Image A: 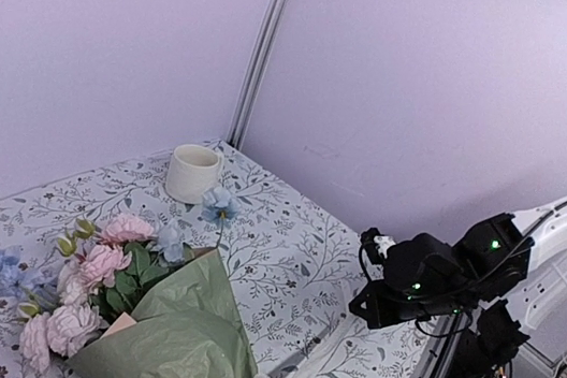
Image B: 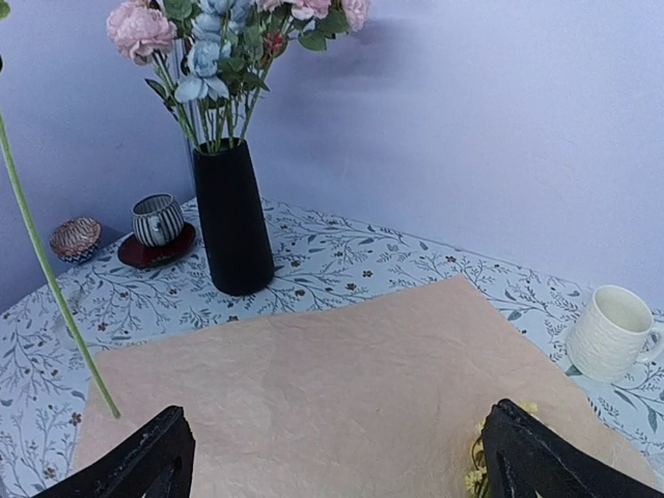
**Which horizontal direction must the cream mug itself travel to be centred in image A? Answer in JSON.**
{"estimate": "right"}

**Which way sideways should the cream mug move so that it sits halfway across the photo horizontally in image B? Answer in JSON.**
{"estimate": "left"}

